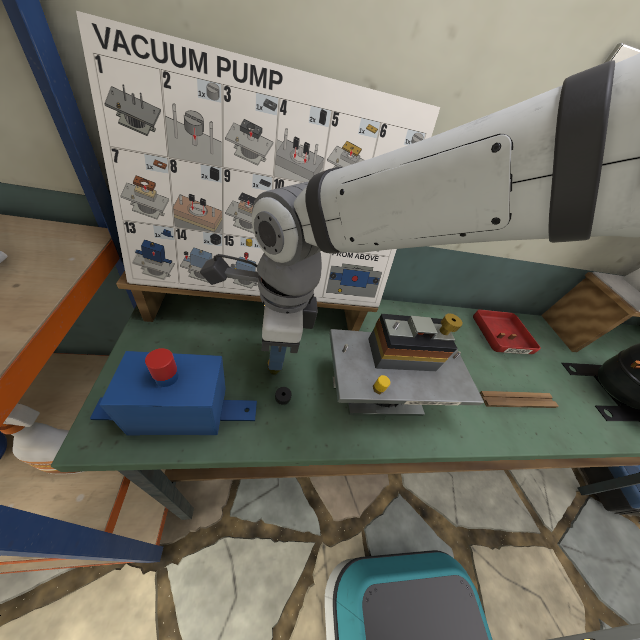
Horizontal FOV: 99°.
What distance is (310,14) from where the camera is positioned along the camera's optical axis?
325 millimetres

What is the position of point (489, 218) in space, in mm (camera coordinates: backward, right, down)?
(-144, 91, -54)

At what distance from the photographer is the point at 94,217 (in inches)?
19.11

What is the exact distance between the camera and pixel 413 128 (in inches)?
14.46

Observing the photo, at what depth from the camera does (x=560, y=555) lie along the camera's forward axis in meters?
1.140

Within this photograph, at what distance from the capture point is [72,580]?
2.715 ft

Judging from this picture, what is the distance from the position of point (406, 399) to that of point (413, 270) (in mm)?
348

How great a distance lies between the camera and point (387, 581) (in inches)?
29.96

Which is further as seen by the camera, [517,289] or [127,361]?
[517,289]

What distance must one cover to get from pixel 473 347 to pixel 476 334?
0.052m

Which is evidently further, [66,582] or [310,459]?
[66,582]

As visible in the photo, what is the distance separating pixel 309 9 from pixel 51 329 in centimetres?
51.6

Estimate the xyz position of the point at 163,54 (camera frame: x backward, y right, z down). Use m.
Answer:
(-0.301, -0.174, -0.296)

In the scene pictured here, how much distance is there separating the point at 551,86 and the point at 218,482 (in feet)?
4.584

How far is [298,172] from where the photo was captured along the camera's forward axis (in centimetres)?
37.6

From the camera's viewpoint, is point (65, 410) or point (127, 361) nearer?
point (127, 361)

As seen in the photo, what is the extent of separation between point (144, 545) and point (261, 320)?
0.732 m

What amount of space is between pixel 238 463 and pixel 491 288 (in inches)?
27.51

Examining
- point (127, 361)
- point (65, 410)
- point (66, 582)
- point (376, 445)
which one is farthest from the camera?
point (66, 582)

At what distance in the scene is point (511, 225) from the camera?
142mm

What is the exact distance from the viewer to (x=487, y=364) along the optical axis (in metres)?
0.608

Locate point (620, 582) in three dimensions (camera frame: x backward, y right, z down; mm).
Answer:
(-1111, 1237, 1081)

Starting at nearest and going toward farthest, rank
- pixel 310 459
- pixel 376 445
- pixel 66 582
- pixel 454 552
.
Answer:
pixel 310 459
pixel 376 445
pixel 66 582
pixel 454 552
